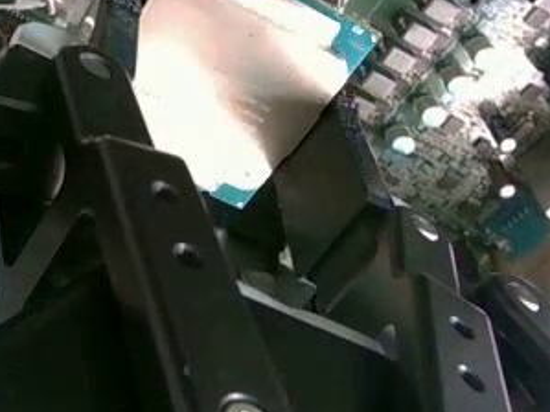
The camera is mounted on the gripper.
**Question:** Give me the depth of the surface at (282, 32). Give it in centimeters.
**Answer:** approximately 14.0 cm

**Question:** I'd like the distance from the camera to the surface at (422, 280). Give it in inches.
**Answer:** approximately 4.3 in

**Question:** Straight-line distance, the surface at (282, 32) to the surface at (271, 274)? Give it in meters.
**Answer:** approximately 0.164 m

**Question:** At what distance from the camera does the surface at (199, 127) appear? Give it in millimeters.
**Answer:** approximately 154 mm

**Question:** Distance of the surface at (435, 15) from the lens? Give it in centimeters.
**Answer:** approximately 23.0 cm

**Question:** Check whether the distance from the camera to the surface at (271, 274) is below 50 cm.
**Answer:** yes

